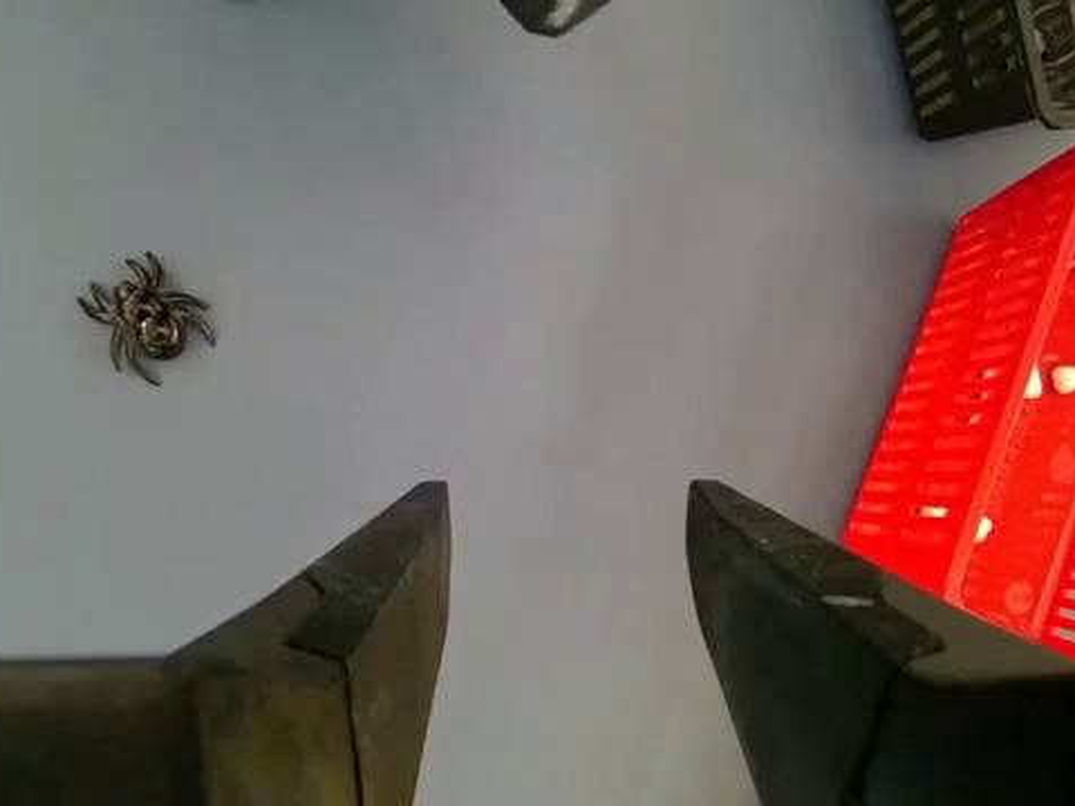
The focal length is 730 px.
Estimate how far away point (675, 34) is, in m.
0.230
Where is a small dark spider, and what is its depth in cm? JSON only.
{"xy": [148, 312], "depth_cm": 18.9}
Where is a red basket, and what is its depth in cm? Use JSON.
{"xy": [1053, 236], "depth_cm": 19.7}
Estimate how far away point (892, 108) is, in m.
0.249
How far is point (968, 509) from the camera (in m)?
0.182
